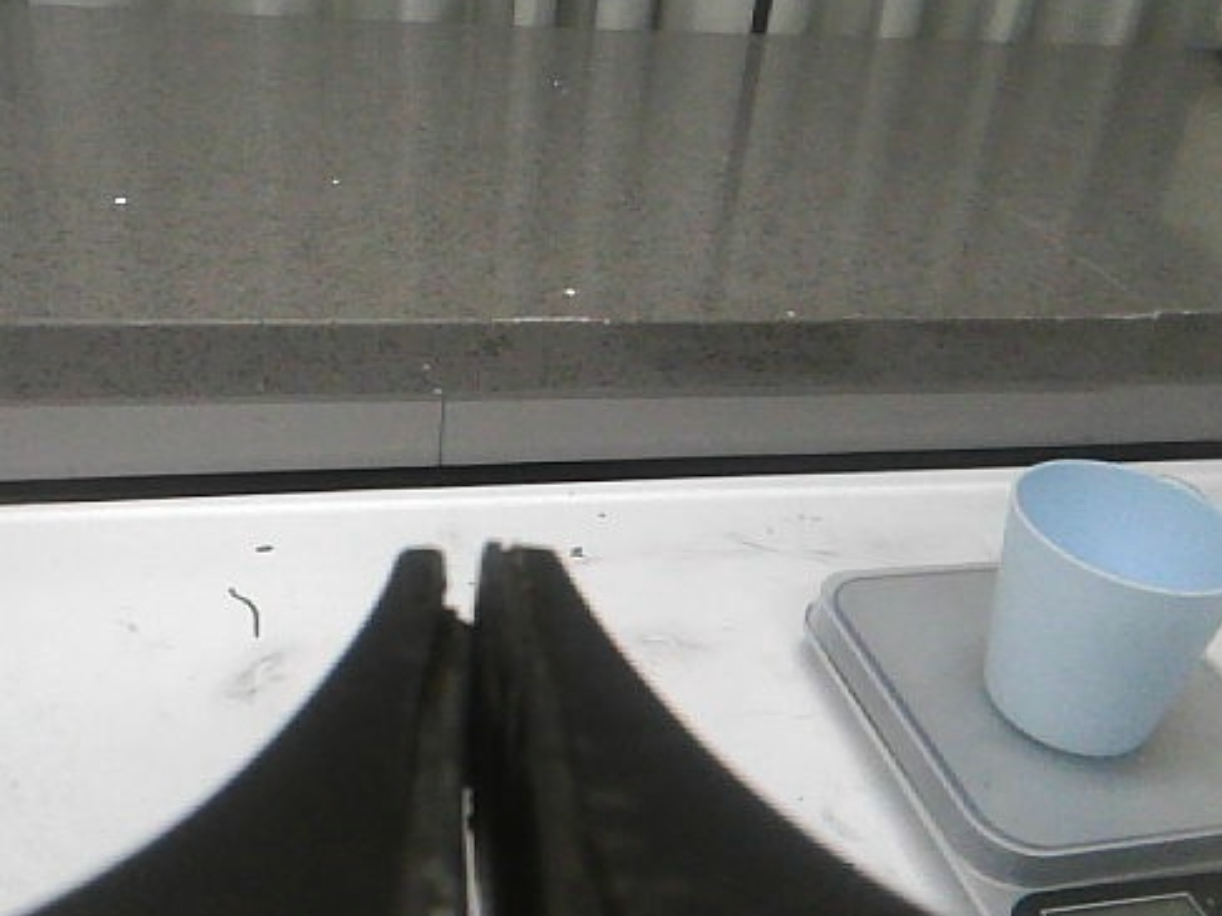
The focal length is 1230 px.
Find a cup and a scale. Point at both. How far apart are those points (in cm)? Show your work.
Cup: pixel (1130, 618), depth ≈ 39.0 cm
Scale: pixel (1125, 874), depth ≈ 40.4 cm
Gap across the image ≈ 8.6 cm
Depth gap = 40.4 - 39.0 = 1.4 cm
Total distance = sqrt(gap across the image^2 + depth gap^2) = sqrt(8.6^2 + 1.4^2) = 8.7 cm
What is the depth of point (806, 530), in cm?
60.9
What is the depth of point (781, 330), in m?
0.61
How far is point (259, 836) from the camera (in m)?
0.07
